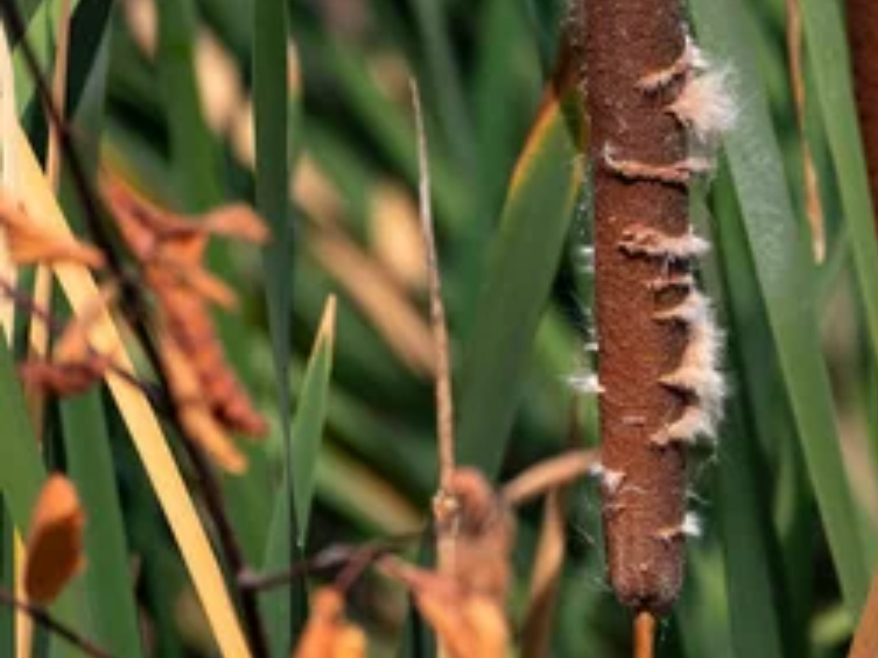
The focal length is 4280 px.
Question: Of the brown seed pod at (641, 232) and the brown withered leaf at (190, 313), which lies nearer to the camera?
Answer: the brown withered leaf

